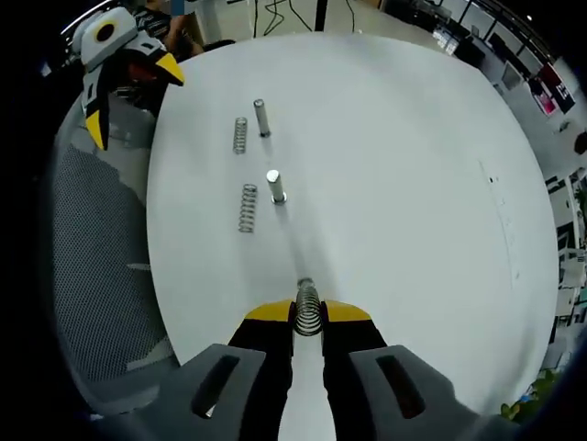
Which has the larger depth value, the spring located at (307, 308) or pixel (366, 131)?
That would be pixel (366, 131).
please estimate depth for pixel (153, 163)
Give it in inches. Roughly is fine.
9 inches or so.
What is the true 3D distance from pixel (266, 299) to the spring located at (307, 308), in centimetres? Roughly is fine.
Close to 9 centimetres.
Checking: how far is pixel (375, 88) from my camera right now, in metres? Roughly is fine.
It's roughly 0.27 metres from the lens.
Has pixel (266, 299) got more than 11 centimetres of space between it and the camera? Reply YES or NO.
YES
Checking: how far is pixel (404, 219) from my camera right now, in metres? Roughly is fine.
I'd estimate 0.21 metres.
